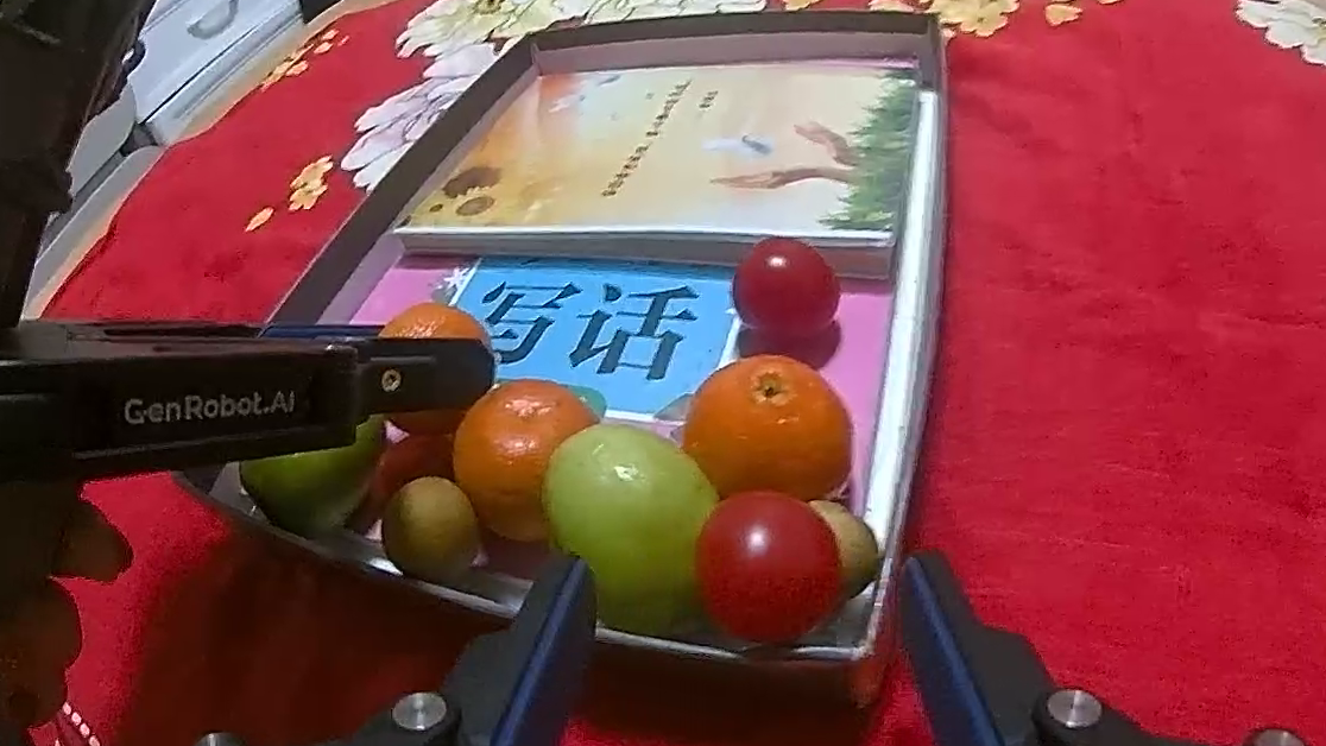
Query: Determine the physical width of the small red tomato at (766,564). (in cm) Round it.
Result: 3 centimetres.
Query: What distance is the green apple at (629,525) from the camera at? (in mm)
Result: 143 millimetres.
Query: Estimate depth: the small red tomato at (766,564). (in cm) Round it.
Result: 13 centimetres.
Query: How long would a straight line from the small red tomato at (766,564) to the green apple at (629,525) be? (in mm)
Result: 31 millimetres.
